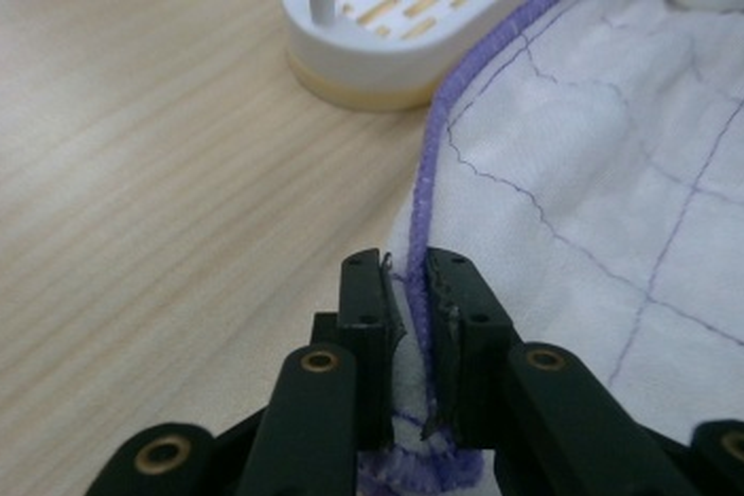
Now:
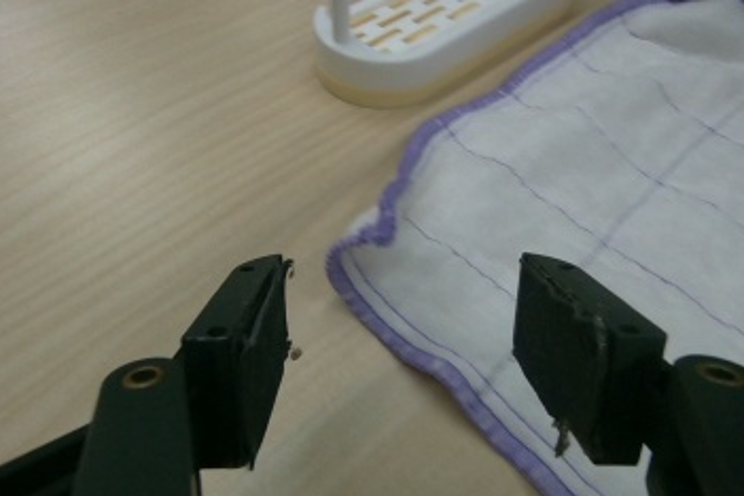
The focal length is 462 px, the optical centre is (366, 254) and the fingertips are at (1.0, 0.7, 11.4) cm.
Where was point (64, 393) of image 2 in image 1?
out of view
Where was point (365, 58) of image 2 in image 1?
[355, 46]
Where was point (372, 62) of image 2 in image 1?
[363, 52]
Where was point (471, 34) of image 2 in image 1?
[480, 18]
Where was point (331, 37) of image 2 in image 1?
[309, 16]
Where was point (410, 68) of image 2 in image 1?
[411, 60]
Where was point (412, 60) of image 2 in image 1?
[413, 49]
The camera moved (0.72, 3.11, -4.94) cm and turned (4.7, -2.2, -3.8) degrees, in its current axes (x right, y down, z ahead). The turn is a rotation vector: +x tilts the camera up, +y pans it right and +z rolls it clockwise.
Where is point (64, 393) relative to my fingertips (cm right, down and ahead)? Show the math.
Same point in image 1: out of view, so can't triangulate
Depth by eye ≈ 14.3 cm
Right of the camera ≈ -9.5 cm
Down from the camera ≈ 4.3 cm
From the fingertips = (right, down, depth) − fingertips = (-9.5, 4.3, 14.3) − (1.0, 0.7, 11.4) = (-10.5, 3.6, 2.9) cm
Between the fingers? no
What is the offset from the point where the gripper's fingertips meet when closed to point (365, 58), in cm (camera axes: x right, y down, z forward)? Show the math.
Same point in image 1: (355, 46)
Lens distortion: small
Without the rotation = (355, 46) rotated by (-4.7, 2.2, 3.8) degrees = (385, 90)
Parallax in y = 90 − 58 = 32 px
Pixels from centre = 90 − 254 = -164 px
Depth = (focal length × move down − pixels from centre × move ahead) ÷ parallax = (462 × 3.11 − (-164) × (-4.94)) ÷ 32 = (1436.82 − 810.16) ÷ 32 = 626.66 ÷ 32 = 19.6 cm
Right of the camera = (x − centre x) × depth ÷ focal length = (365 − 366) × 19.6 ÷ 462 = 0.0 cm
Down from the camera = (y − centre y) × depth ÷ focal length = (58 − 254) × 19.6 ÷ 462 = -8.3 cm
From the fingertips = (right, down, depth) − fingertips = (0.0, -8.3, 19.6) − (1.0, 0.7, 11.4) = (-1.0, -9.0, 8.2) cm
Between the fingers? no
